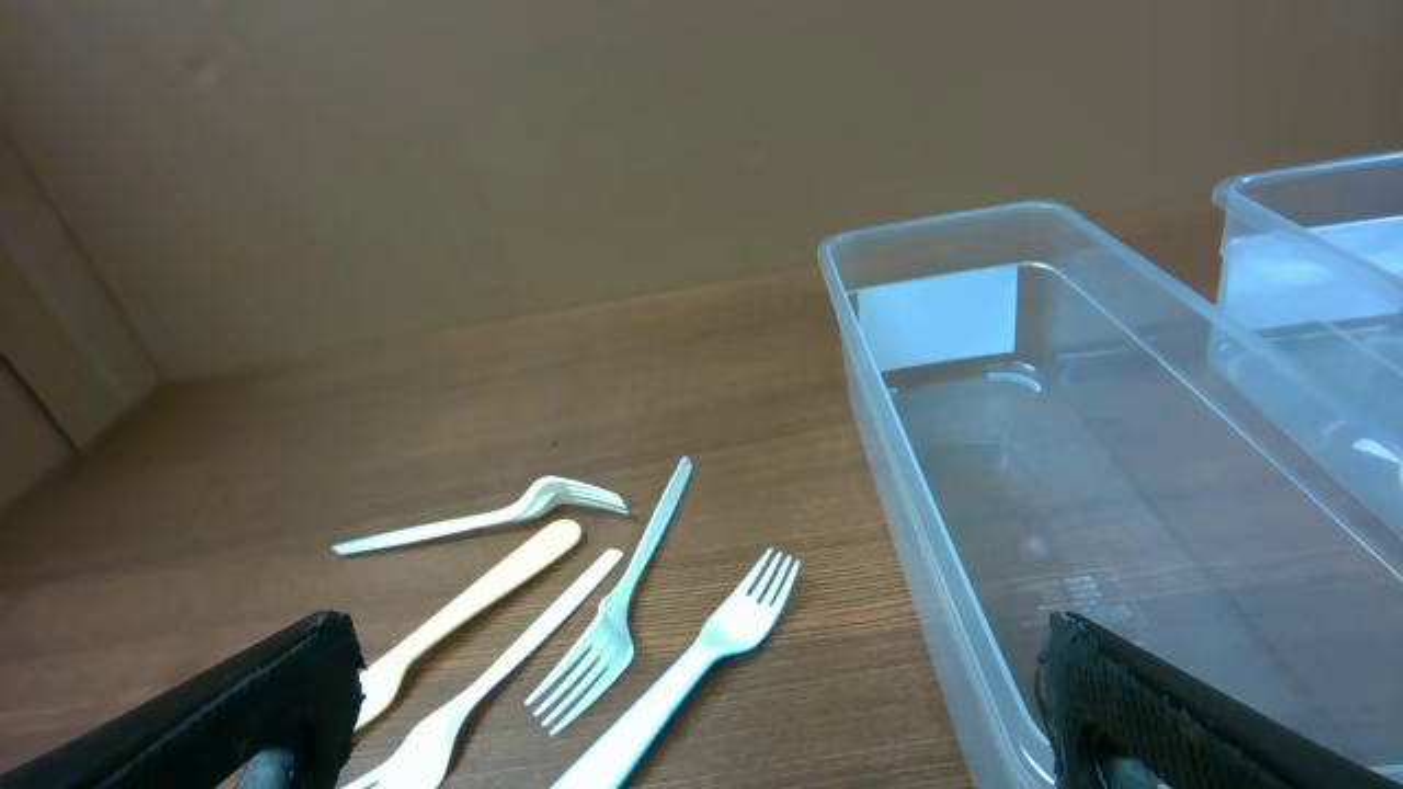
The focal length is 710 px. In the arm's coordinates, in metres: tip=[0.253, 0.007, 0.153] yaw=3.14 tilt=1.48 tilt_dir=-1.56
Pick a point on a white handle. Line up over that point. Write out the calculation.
White handle: pixel (549, 546)
Where the gripper would land: below the picture
Offset right in the picture ≈ -0.107 m
Offset up in the picture ≈ 0.208 m
Picture right, in the arm's axes = (cos(yaw), sin(yaw)) = (cos(3.14), sin(3.14)) = (-1.000, 0.002)
Picture up, in the arm's axes = (-sin(yaw), cos(yaw)) = (-0.002, -1.000)
Move = offset right × picture right + offset up × picture up = -0.107 × (-1.000, 0.002) + 0.208 × (-0.002, -1.000) = (0.107, -0.208) m
Target = tip + move = (0.253, 0.007) + (0.107, -0.208) = (0.360, -0.201) m
Distance to move = √(0.107² + (-0.208)²) = 0.234 m
Lined up already (within 0.02 m)? 0.234 ≥ 0.02, so no
